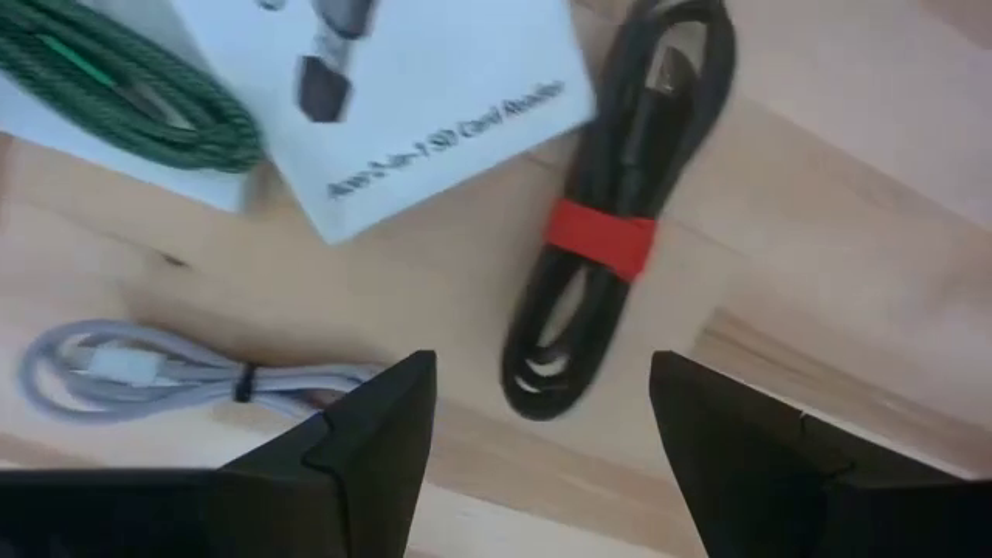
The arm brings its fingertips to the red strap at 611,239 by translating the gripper 0.8 inches to the right, 0.7 inches up and 1.6 inches forward.
